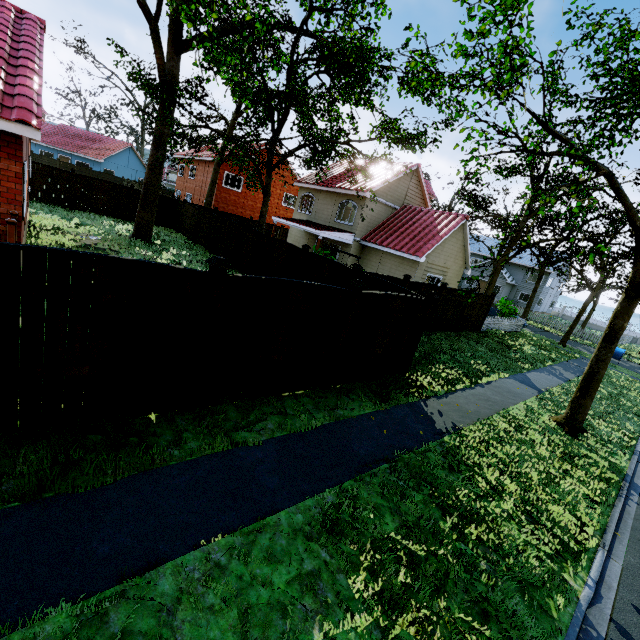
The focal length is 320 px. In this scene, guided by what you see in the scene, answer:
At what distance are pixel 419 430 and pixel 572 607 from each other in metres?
3.29

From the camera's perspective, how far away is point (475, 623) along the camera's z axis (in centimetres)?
348

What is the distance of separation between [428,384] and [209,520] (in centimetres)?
728

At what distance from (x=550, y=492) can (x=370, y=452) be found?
3.76 m

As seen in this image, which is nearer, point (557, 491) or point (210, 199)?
point (557, 491)

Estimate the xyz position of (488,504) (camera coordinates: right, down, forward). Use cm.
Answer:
(280, 307, 532)

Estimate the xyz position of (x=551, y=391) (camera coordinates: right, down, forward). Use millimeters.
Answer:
(8936, 2760, 12352)

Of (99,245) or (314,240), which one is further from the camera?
(314,240)

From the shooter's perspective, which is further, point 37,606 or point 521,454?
point 521,454

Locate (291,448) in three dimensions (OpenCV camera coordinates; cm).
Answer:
(-47, 211, 527)

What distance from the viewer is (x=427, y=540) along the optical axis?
4352 millimetres

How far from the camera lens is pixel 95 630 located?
8.52ft

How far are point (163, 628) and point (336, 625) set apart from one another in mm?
1586

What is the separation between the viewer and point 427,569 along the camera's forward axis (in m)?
3.91

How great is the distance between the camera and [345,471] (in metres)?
5.11

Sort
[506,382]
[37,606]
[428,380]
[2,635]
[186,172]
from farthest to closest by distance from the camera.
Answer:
1. [186,172]
2. [506,382]
3. [428,380]
4. [37,606]
5. [2,635]

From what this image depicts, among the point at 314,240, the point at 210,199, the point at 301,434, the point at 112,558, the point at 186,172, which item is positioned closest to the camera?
the point at 112,558

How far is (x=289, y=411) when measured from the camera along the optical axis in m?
6.22

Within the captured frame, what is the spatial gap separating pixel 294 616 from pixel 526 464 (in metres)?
6.00

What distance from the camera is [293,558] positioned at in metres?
3.60

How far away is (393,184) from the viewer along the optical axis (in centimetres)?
2295

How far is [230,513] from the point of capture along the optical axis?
3873 millimetres

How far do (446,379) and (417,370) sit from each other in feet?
2.96
